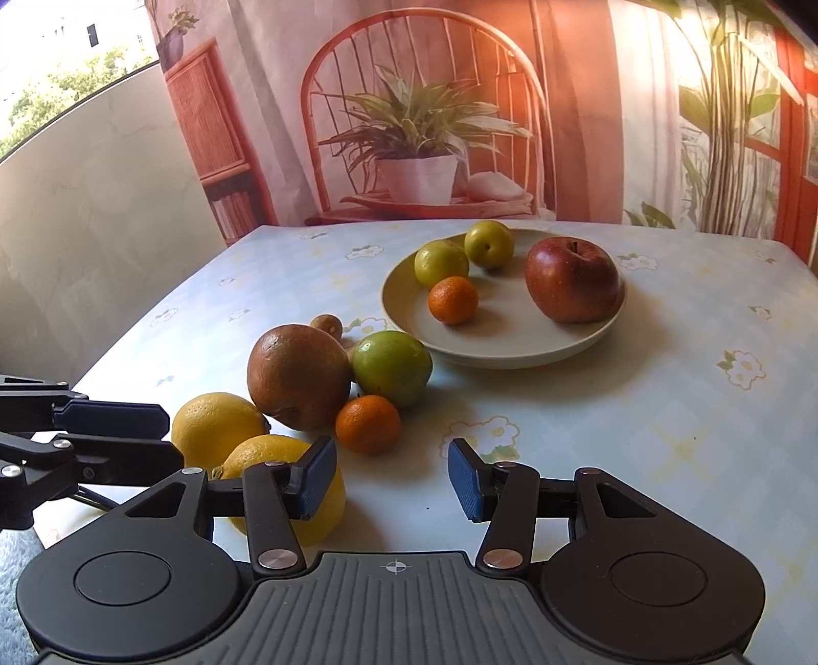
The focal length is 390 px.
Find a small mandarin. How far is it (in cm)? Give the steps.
Location: (368, 423)
Edge pixels: (336, 434), (399, 417)
Span in pixels = sqrt((399 - 336)**2 + (434 - 417)**2) = 65 px
Real span ~ 3.6 cm
Distance from the camera = focal length * real span / span in pixels = 390 * 3.6 / 65 = 21.6 cm
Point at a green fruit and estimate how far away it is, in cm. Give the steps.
Location: (391, 366)
Edge pixels: (350, 349), (428, 382)
Span in pixels = sqrt((428 - 350)**2 + (382 - 349)**2) = 85 px
Real span ~ 5.0 cm
Distance from the camera = focal length * real span / span in pixels = 390 * 5.0 / 85 = 22.9 cm
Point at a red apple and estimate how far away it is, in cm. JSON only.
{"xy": [571, 279], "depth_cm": 22.3}
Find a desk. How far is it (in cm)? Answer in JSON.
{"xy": [665, 409], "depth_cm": 18.8}
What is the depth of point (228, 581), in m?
0.049
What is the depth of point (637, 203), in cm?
45.8
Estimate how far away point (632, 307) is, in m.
0.267
